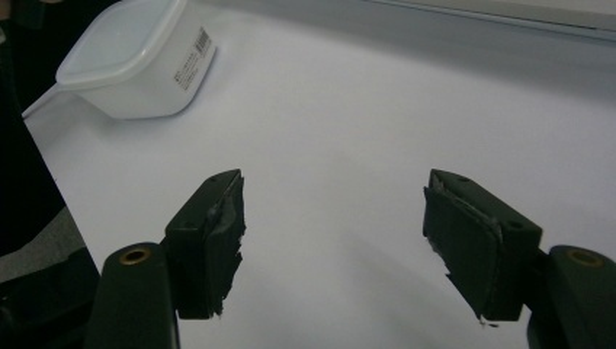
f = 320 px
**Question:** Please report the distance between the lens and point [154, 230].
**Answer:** About 0.239 metres

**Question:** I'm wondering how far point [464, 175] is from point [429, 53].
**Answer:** About 0.099 metres

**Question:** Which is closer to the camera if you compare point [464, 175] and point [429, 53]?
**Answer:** Point [464, 175]

